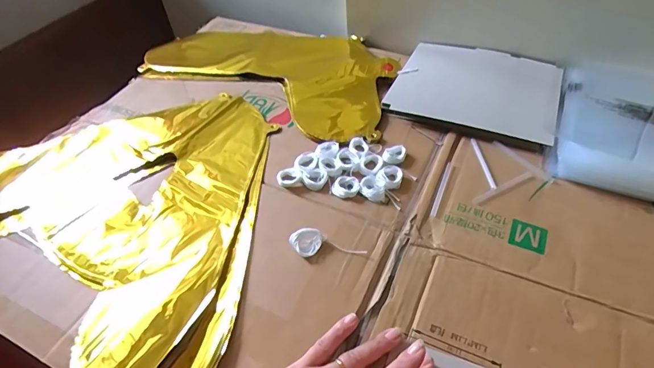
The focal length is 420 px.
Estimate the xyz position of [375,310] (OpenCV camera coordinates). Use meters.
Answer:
(0.044, 0.114, 0.381)

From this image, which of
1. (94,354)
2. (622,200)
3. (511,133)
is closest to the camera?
(94,354)

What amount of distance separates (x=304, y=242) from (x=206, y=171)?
16.3cm

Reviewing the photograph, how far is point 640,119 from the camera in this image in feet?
1.637

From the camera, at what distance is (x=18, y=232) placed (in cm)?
46.9

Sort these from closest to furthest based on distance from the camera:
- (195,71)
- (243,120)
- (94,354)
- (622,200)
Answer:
1. (94,354)
2. (622,200)
3. (243,120)
4. (195,71)

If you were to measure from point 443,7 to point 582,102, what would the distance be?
438mm

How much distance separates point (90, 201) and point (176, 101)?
0.205 metres

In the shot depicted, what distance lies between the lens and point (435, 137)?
0.533 meters

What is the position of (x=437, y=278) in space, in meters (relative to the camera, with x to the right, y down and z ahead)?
(0.103, 0.088, 0.394)

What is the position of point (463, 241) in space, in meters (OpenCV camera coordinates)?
(0.135, 0.057, 0.419)

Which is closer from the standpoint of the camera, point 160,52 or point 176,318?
point 176,318

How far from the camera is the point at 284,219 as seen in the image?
0.450m

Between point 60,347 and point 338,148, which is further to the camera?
point 338,148

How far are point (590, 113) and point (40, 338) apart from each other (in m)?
0.630

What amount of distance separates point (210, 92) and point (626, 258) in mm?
555

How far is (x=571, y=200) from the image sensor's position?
449 millimetres

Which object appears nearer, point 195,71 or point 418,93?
point 418,93

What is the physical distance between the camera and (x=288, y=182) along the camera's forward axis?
482 millimetres

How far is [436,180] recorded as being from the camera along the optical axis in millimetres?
481

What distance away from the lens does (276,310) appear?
0.380 metres

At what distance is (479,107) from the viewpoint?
552mm

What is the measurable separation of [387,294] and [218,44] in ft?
1.870
